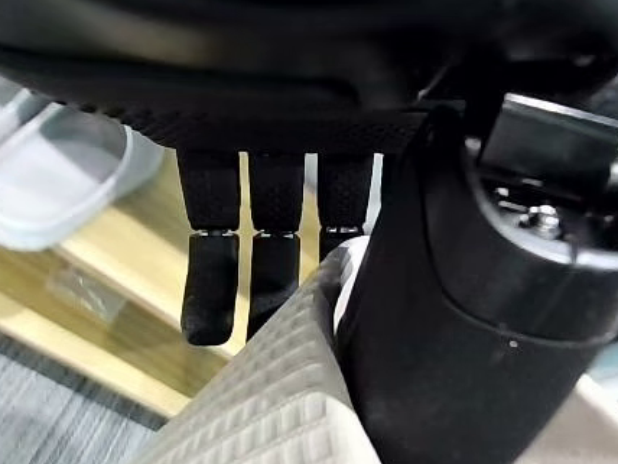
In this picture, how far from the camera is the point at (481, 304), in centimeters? approximately 6.0 cm
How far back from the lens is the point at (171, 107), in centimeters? approximately 6.5 cm
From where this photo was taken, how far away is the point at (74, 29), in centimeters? approximately 5.4 cm
